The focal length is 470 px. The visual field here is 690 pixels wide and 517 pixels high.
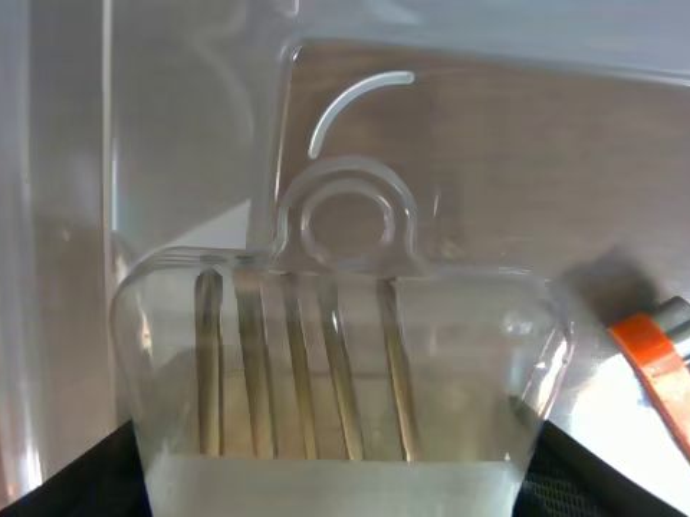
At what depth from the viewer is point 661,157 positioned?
0.138m

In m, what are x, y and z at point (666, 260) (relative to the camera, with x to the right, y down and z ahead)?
(0.101, 0.001, 0.147)

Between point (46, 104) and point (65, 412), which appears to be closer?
point (46, 104)

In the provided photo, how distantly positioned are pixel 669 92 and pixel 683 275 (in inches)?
2.23

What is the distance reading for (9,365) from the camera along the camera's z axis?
0.628 feet

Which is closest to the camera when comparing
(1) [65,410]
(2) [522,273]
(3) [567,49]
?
(3) [567,49]

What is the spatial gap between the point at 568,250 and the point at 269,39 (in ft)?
0.374

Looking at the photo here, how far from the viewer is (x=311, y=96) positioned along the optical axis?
14.4 cm

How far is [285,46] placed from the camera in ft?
0.460

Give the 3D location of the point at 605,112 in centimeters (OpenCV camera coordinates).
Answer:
(7.6, -4.2, 13.6)

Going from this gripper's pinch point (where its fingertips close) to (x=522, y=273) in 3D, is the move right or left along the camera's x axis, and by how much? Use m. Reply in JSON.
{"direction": "right", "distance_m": 0.060}

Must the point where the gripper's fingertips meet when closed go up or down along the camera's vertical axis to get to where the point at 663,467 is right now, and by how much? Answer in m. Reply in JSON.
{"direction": "down", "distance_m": 0.043}

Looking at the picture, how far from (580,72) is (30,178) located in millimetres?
183

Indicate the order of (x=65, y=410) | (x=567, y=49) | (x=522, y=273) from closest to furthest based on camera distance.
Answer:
(x=567, y=49), (x=522, y=273), (x=65, y=410)

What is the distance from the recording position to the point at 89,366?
0.186 meters

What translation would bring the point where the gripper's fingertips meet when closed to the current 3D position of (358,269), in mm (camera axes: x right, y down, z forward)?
(7, -30, 67)

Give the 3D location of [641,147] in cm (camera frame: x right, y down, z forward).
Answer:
(8.7, -3.3, 13.8)

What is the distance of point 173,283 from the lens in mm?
166

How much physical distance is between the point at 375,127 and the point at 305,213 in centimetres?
3.6

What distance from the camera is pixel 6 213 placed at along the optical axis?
0.169m

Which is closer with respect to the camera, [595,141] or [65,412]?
[595,141]

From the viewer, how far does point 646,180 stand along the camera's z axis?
14.0 centimetres

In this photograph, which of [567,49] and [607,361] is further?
[607,361]

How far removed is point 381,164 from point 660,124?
0.267 feet

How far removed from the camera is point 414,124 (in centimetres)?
14.3

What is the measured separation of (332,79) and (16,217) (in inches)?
5.00

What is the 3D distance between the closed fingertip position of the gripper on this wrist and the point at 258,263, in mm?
81
